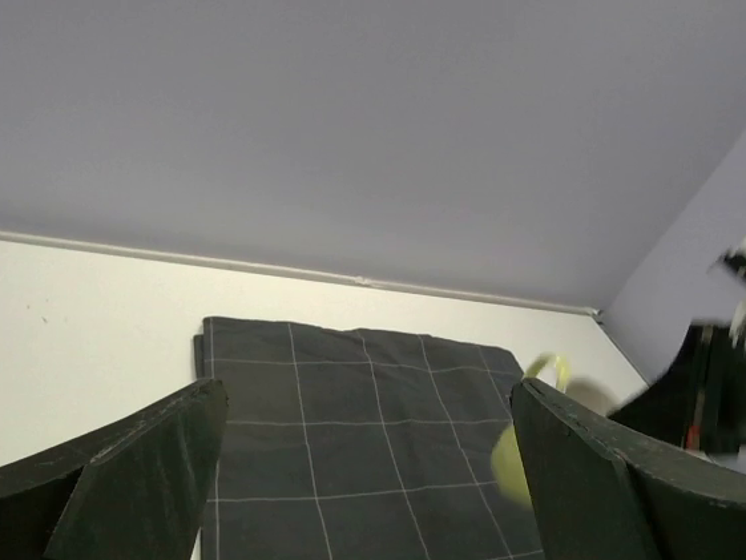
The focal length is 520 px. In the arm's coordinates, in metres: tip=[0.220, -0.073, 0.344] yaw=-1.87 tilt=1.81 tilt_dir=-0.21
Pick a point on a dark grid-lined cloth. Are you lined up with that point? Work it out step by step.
Dark grid-lined cloth: pixel (357, 512)
Where the gripper would land, going straight down: below the image
Gap right in the image ≈ 0.094 m
Gap up in the image ≈ 0.186 m
Image right, in the arm's axes = (cos(yaw), sin(yaw)) = (cos(-1.87), sin(-1.87)) = (-0.295, -0.956)
Image up, in the arm's axes = (-sin(yaw), cos(yaw)) = (0.956, -0.295)
Move = gap right × image right + gap up × image up = 0.094 × (-0.295, -0.956) + 0.186 × (0.956, -0.295) = (0.150, -0.145) m
New position = tip + move = (0.220, -0.073) + (0.150, -0.145) = (0.370, -0.218) m
Length of the move = √(0.150² + (-0.145)²) = 0.209 m
Lined up (within 0.02 m)? 0.209 ≥ 0.02, so no
